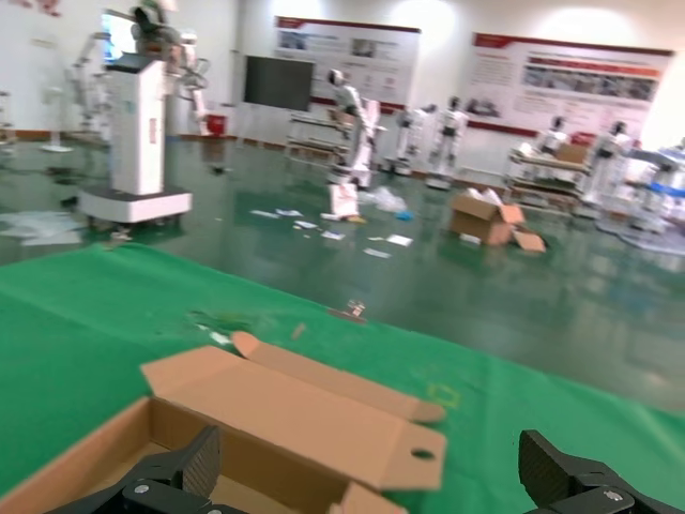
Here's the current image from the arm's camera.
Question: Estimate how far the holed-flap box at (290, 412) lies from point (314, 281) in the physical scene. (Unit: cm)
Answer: 231.8 cm

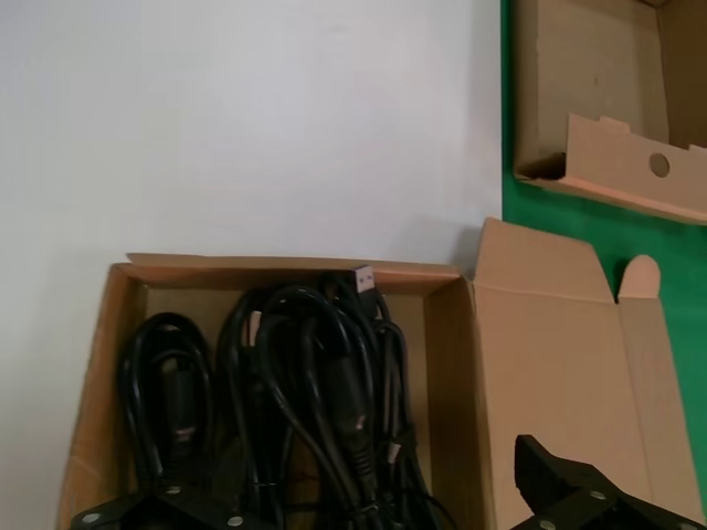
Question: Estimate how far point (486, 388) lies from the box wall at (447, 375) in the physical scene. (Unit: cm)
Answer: 2.5 cm

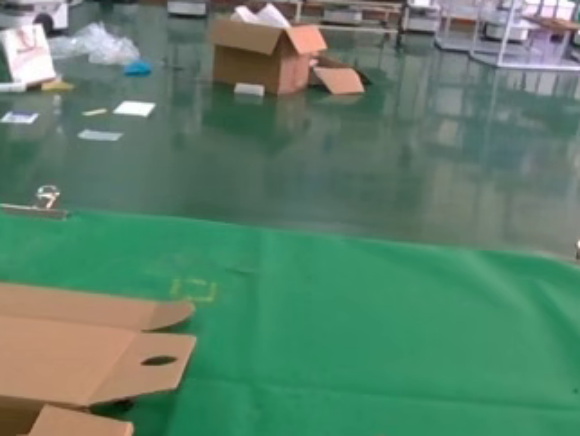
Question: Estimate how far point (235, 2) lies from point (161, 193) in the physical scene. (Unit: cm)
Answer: 351.9 cm

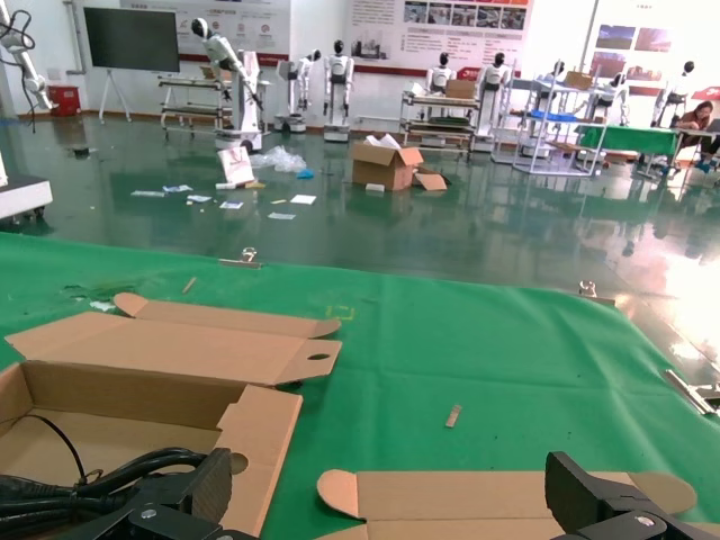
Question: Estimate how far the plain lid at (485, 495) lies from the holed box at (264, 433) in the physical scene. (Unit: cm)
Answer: 18.7 cm

